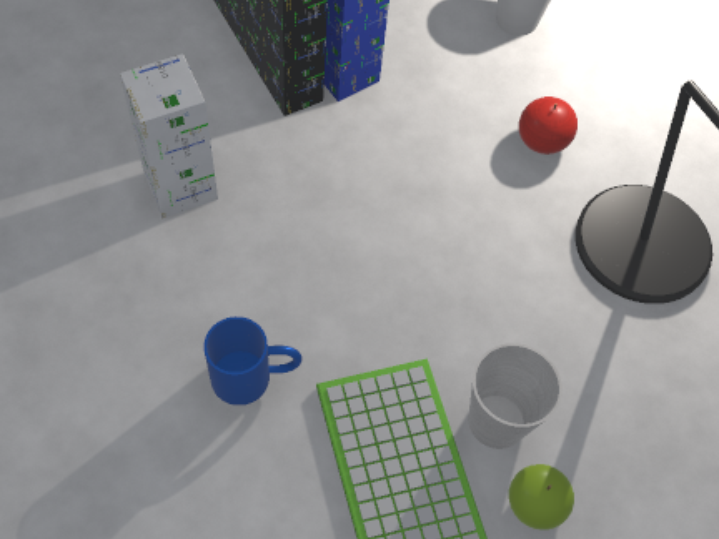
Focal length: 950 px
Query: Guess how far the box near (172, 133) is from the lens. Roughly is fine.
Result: 104 cm
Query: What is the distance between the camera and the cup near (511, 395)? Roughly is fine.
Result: 107 cm
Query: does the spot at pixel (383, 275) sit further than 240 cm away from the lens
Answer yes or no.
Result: no
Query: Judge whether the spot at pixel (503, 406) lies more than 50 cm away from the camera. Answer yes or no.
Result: yes
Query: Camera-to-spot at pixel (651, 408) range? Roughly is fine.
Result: 109 cm
